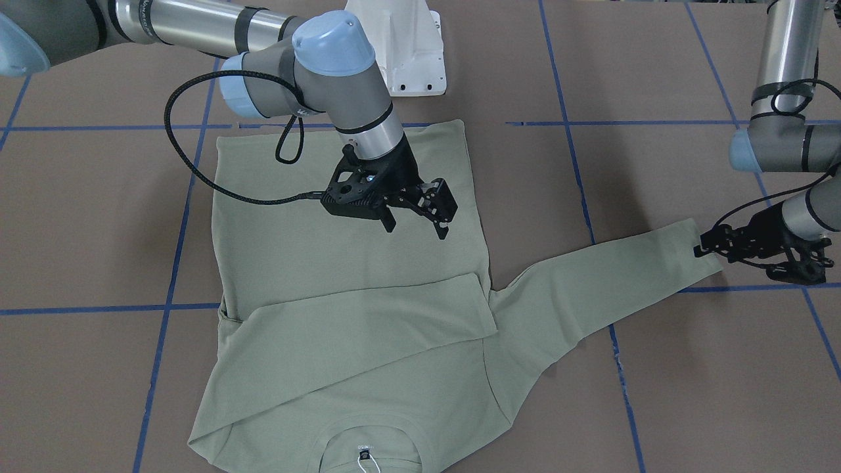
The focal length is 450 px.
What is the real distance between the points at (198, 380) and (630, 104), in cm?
106.6
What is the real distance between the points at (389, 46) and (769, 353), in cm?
94.3
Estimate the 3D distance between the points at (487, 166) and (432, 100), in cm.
20.7
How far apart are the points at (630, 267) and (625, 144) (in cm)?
29.7
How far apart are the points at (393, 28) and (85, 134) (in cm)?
68.8
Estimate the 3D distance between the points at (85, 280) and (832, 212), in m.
1.21
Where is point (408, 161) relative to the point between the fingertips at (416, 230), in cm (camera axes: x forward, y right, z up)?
-11.8, -0.9, 8.5
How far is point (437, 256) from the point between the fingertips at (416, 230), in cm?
18.8
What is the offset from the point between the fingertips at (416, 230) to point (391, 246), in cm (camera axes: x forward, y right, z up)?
18.2, -5.0, -2.5
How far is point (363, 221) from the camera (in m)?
0.89
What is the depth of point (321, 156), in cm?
95.9
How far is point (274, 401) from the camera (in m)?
0.75
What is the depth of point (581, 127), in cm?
102.3
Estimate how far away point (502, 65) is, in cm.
109.0
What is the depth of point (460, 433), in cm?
73.9
